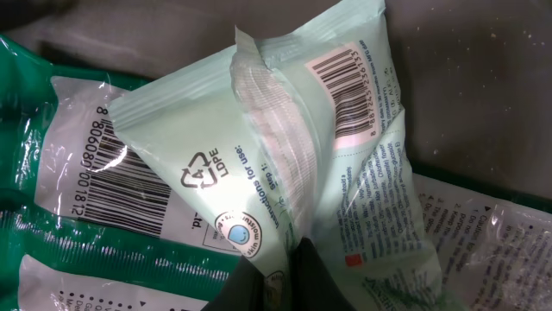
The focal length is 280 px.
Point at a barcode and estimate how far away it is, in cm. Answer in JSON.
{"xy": [338, 69], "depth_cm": 8.8}
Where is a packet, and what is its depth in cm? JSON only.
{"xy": [79, 264], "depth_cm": 10.0}
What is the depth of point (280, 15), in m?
0.099
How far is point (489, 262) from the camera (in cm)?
10.8
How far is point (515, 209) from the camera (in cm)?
10.7
